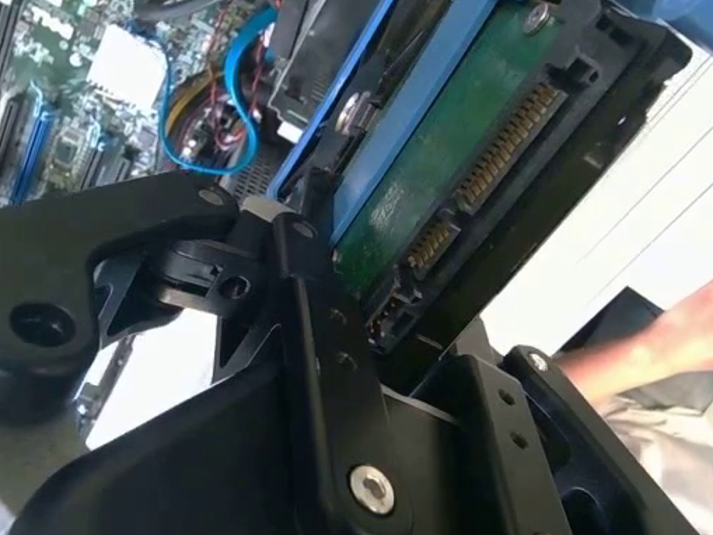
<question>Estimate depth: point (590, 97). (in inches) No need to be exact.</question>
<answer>3in</answer>
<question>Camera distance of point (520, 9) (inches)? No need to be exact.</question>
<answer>4in</answer>
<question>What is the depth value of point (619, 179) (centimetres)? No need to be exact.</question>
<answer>44cm</answer>
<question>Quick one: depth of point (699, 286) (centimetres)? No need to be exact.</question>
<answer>64cm</answer>
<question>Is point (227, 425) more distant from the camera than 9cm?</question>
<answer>Nope</answer>
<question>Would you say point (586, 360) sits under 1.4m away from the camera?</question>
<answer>Yep</answer>
